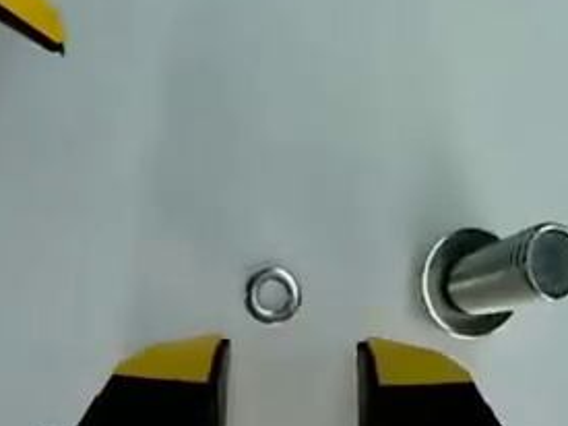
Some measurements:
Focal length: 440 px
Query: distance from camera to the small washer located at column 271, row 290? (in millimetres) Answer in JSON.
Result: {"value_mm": 144}
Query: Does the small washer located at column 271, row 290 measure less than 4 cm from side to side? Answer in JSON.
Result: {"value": true}
